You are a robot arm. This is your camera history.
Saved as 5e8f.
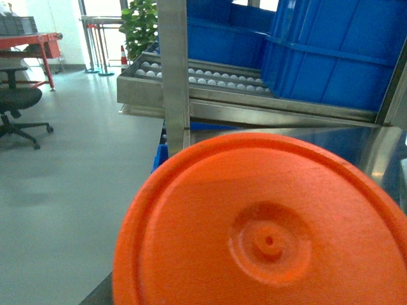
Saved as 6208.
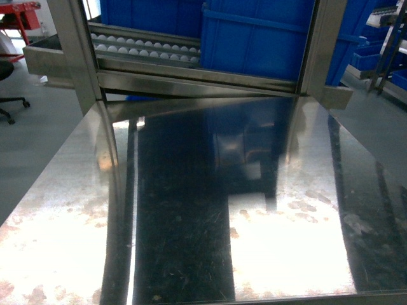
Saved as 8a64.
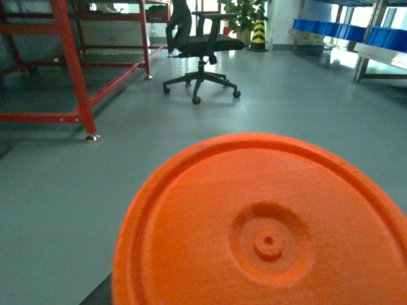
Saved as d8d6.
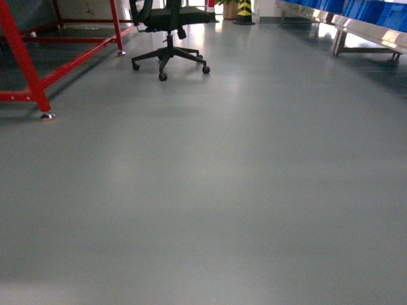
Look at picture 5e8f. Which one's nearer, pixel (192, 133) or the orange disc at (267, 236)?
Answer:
The orange disc at (267, 236).
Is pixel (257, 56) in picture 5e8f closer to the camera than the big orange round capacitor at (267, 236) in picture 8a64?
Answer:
No.
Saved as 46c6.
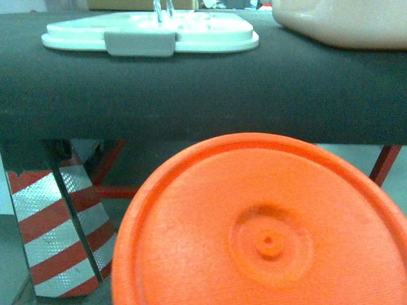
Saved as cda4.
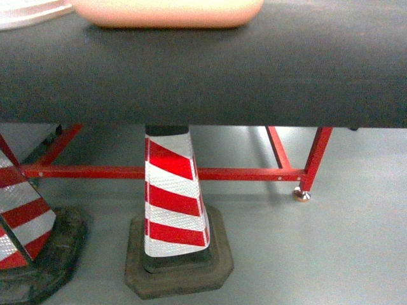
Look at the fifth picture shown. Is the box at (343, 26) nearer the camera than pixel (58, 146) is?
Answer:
Yes.
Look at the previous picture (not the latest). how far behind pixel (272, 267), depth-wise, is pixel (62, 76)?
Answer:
Approx. 5.2 in.
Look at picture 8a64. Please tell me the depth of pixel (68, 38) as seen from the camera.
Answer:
Approx. 45.3 in.
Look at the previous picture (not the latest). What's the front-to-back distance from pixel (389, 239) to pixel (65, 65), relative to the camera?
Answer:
Approx. 5.7 in.
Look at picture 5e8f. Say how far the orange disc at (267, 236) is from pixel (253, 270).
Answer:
Approx. 0.4 in.
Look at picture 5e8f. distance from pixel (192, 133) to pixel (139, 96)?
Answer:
Approx. 6.9 in.
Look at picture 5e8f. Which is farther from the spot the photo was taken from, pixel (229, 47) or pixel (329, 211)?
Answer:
Pixel (229, 47).
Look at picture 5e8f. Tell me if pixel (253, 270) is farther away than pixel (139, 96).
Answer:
No.
